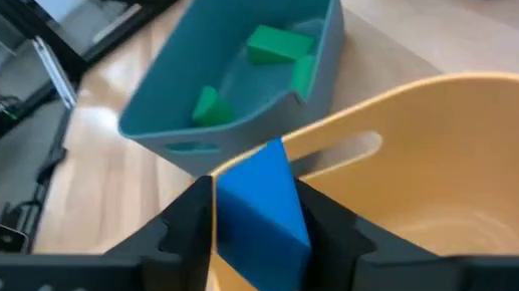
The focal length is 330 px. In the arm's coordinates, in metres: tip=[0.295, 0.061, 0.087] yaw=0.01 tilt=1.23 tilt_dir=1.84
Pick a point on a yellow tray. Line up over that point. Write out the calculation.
Yellow tray: at (422, 140)
Where the gripper would land: (343, 279)
Offset right in the image ~ 0.059 m
Offset up in the image ~ 0.031 m
Image right, in the arm's axes = (cos(yaw), sin(yaw)) = (cos(0.01), sin(0.01)) = (1.000, 0.010)
Image up, in the arm's axes = (-sin(yaw), cos(yaw)) = (-0.010, 1.000)
Move = offset right * image right + offset up * image up = 0.059 * (1.000, 0.010) + 0.031 * (-0.010, 1.000) = (0.059, 0.032) m
New position = tip + move = (0.295, 0.061) + (0.059, 0.032) = (0.354, 0.093) m
Distance to move = sqrt(0.059**2 + 0.032**2) = 0.067 m
Lined up to begin with (within 0.02 m)? 0.067 >= 0.02, so no
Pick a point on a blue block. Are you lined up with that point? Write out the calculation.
Blue block: at (261, 219)
Where the gripper would land: (343, 279)
Offset right in the image ~ 0.013 m (measured parallel to the ground, though from here the point appears left of the landing spot)
Offset up in the image ~ -0.022 m (measured parallel to the ground, though from here the point appears above the landing spot)
Image right, in the arm's axes = (cos(yaw), sin(yaw)) = (cos(0.01), sin(0.01)) = (1.000, 0.010)
Image up, in the arm's axes = (-sin(yaw), cos(yaw)) = (-0.010, 1.000)
Move = offset right * image right + offset up * image up = 0.013 * (1.000, 0.010) + (-0.022) * (-0.010, 1.000) = (0.013, -0.022) m
New position = tip + move = (0.295, 0.061) + (0.013, -0.022) = (0.308, 0.039) m
Distance to move = sqrt(0.013**2 + (-0.022)**2) = 0.026 m
Lined up (within 0.02 m)? 0.026 >= 0.02, so no
